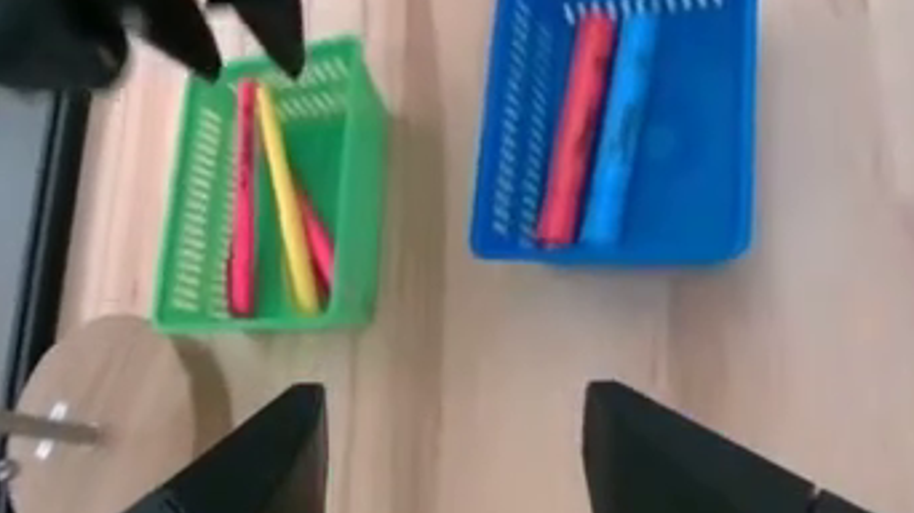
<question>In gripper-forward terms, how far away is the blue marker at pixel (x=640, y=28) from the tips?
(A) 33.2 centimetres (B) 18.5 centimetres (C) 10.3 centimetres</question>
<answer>(A) 33.2 centimetres</answer>
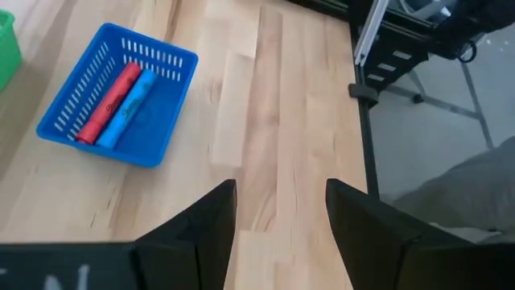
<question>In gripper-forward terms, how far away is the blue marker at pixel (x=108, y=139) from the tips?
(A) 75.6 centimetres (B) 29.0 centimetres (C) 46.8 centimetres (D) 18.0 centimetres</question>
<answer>(D) 18.0 centimetres</answer>
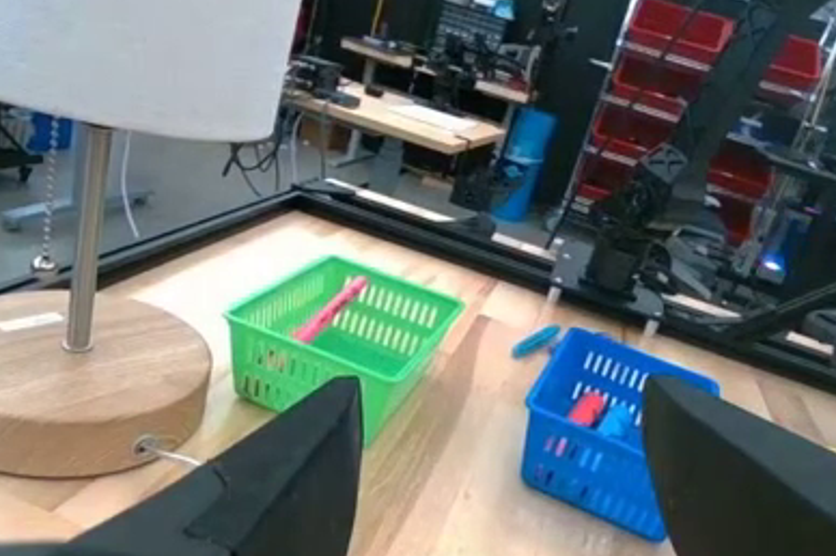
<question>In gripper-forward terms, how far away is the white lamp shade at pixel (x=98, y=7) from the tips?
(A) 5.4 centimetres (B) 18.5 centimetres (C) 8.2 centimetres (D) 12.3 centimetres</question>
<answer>(B) 18.5 centimetres</answer>
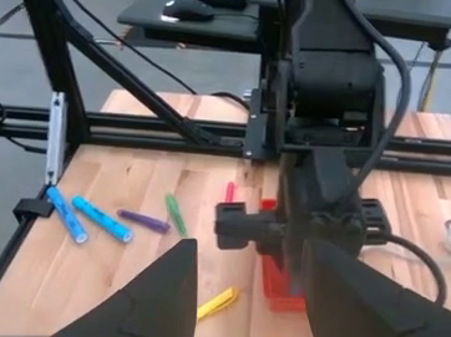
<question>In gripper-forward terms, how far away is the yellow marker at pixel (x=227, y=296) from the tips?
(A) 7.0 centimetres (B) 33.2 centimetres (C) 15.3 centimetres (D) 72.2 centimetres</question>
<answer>(B) 33.2 centimetres</answer>
